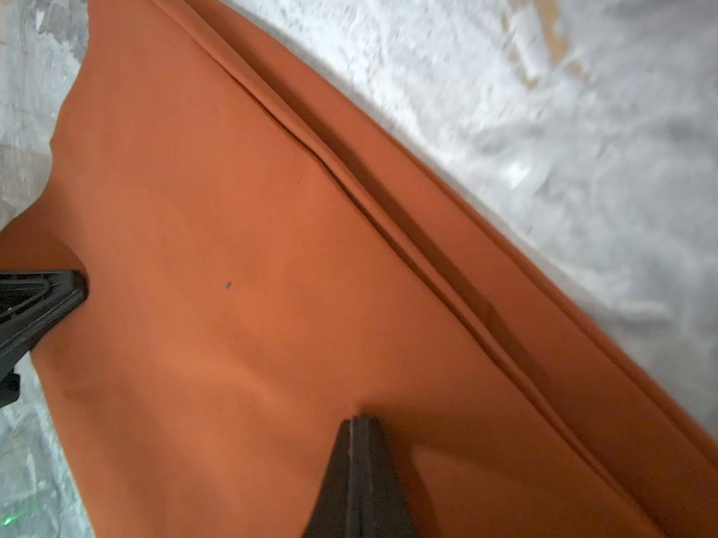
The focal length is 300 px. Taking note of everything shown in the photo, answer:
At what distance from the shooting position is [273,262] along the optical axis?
113mm

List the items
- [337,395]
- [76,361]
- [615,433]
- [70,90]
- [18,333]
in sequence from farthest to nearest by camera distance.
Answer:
[70,90] > [76,361] > [18,333] > [337,395] > [615,433]

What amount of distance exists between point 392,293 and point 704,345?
0.072m

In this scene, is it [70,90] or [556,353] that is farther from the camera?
[70,90]

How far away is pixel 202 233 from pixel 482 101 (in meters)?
0.118

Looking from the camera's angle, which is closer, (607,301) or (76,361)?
(607,301)

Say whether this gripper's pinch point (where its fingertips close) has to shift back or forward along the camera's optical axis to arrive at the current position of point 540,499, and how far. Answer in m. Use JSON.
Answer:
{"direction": "back", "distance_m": 0.022}

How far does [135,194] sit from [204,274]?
0.075 meters

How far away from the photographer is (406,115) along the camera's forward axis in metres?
0.099

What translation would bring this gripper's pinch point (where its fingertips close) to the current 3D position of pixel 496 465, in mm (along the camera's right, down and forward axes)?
(34, -1, -17)

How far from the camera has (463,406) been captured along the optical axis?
84mm

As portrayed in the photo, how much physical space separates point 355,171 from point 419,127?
0.024 m

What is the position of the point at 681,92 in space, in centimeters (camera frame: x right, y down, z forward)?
(7.4, -3.8, 6.7)

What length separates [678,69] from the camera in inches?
2.66

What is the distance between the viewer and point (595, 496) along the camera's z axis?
0.069 m

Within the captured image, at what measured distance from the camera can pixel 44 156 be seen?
253mm

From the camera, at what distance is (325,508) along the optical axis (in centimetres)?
6.2

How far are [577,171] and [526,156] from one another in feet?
0.042

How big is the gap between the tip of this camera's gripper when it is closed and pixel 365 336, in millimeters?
30

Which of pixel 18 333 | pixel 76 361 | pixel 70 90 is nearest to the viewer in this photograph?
pixel 18 333

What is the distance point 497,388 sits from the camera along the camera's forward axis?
8.0cm

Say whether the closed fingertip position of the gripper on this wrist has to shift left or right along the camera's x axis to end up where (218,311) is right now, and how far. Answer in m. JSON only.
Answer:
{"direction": "left", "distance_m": 0.060}

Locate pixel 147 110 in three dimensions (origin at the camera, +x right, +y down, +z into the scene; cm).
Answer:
(-11.1, -7.8, 16.0)

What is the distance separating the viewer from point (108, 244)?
181mm

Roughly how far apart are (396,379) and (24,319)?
210mm

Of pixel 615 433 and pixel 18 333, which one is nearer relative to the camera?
pixel 615 433

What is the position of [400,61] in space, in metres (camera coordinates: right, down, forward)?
(0.014, -0.066, 0.101)
